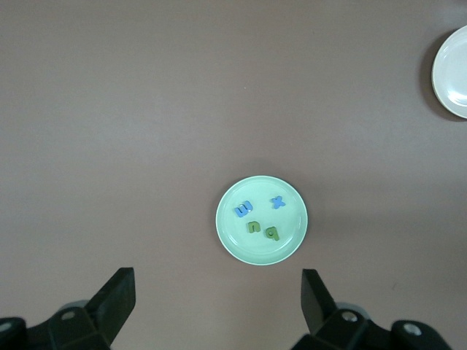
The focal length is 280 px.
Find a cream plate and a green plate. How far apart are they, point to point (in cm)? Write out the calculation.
Cream plate: pixel (452, 72), depth: about 59.7 cm
Green plate: pixel (292, 244), depth: about 63.0 cm
Offset across the image: about 50.2 cm
Depth offset = 63.0 - 59.7 = 3.3 cm
Straight-line distance = sqrt(offset across the image^2 + depth offset^2) = sqrt(50.2^2 + 3.3^2) = 50.3 cm
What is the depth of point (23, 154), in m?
0.632
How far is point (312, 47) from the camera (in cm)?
60.6
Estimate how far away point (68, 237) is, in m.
0.650
